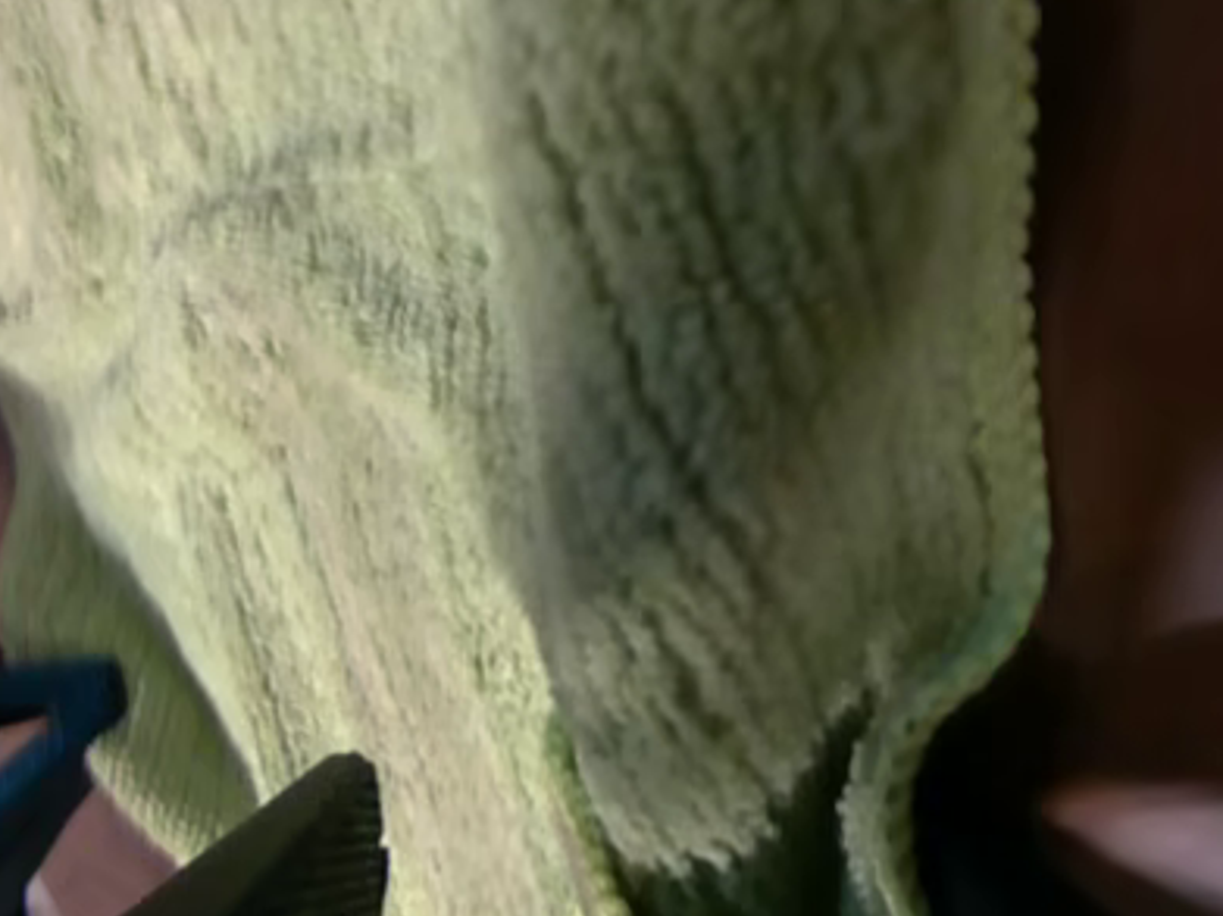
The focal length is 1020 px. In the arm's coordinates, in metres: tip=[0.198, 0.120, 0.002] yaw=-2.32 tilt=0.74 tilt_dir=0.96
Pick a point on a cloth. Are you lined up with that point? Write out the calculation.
Cloth: at (674, 326)
Spot straight below the gripper: (685, 784)
Gap right in the picture ≈ -0.005 m
Gap up in the picture ≈ 0.046 m
Picture right, in the arm's axes = (cos(yaw), sin(yaw)) = (cos(-2.32), sin(-2.32)) = (-0.681, -0.732)
Picture up, in the arm's axes = (-sin(yaw), cos(yaw)) = (0.732, -0.681)
Move = gap right · picture right + gap up · picture up = -0.005 · (-0.681, -0.732) + 0.046 · (0.732, -0.681) = (0.037, -0.028) m
New position = tip + move = (0.198, 0.120) + (0.037, -0.028) = (0.235, 0.092) m
Length of the move = √(0.037² + (-0.028)²) = 0.046 m
Lined up (within 0.02 m)? 0.046 ≥ 0.02, so no
